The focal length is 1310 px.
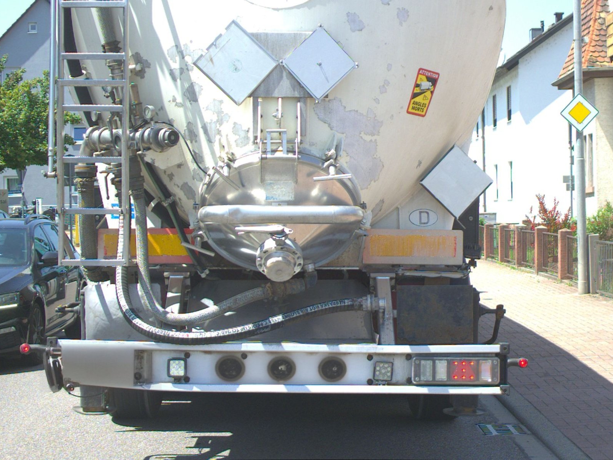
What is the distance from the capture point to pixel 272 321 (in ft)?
23.2

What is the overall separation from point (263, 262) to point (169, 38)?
1.29 metres

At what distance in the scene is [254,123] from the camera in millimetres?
6571

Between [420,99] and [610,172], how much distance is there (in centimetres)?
2394

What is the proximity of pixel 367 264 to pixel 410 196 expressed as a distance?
0.46 meters

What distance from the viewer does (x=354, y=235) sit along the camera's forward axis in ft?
22.4

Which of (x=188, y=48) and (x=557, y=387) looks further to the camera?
(x=557, y=387)

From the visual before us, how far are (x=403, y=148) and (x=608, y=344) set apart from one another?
22.6 feet

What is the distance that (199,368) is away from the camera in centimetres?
657

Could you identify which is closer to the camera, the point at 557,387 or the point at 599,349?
the point at 557,387

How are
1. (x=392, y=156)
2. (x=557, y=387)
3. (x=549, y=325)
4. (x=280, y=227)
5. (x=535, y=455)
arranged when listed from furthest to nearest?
(x=549, y=325) > (x=557, y=387) > (x=535, y=455) > (x=392, y=156) > (x=280, y=227)

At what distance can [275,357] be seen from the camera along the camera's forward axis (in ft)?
21.4

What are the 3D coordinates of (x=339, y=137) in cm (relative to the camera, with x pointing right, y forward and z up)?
(16, 659, 46)

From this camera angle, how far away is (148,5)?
6.71 metres

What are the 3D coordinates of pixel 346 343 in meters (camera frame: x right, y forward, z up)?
(0.21, 7.00, -0.60)

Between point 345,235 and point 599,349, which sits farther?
point 599,349

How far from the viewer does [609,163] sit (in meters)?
29.9

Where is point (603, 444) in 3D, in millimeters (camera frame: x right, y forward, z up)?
(1908, 8421, -1367)

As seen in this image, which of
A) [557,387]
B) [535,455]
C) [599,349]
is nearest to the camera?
[535,455]

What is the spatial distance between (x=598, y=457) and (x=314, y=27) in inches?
129

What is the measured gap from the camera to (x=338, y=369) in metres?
6.47

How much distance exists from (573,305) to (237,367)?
455 inches

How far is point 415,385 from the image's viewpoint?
6.58 m
